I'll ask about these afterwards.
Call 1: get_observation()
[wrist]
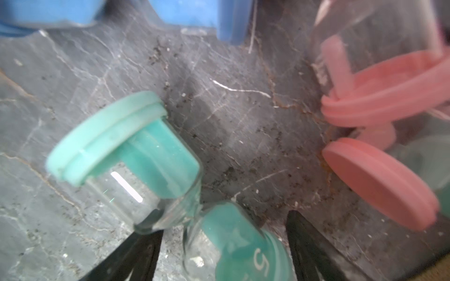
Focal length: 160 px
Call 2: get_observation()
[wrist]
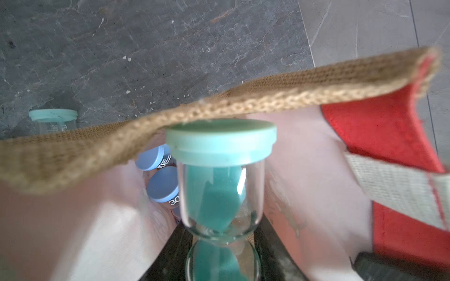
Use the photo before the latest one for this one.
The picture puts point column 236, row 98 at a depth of 8.7 centimeters.
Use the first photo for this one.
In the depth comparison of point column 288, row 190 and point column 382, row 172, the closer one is point column 382, row 172.
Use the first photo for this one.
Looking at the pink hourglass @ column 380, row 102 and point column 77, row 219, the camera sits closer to the pink hourglass @ column 380, row 102.
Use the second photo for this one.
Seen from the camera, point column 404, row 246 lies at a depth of 7.8 centimeters.
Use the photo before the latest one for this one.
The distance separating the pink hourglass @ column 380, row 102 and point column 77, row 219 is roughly 15.9 centimeters.
